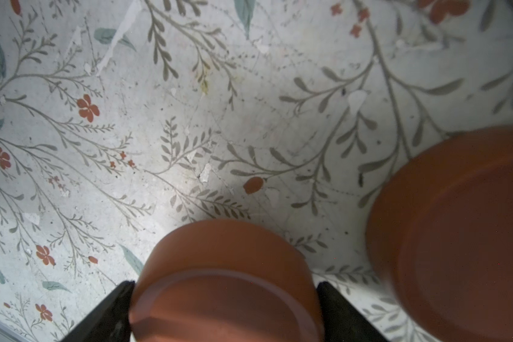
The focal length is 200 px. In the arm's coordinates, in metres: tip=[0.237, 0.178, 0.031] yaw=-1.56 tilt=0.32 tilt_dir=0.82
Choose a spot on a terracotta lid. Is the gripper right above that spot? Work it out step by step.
Terracotta lid: pixel (447, 231)
Spot straight below the gripper: (229, 294)
Offset right in the picture ≈ 0.079 m
Offset up in the picture ≈ 0.037 m
Picture right, in the arm's axes = (cos(yaw), sin(yaw)) = (cos(-1.56), sin(-1.56)) = (0.011, -1.000)
Picture up, in the arm's axes = (-sin(yaw), cos(yaw)) = (1.000, 0.011)
Move = offset right * picture right + offset up * picture up = 0.079 * (0.011, -1.000) + 0.037 * (1.000, 0.011) = (0.038, -0.079) m
Goal = tip + move = (0.237, 0.178) + (0.038, -0.079) = (0.275, 0.099) m
Length of the move = sqrt(0.038^2 + (-0.079)^2) = 0.088 m
Lined up (within 0.02 m)? 0.088 >= 0.02, so no
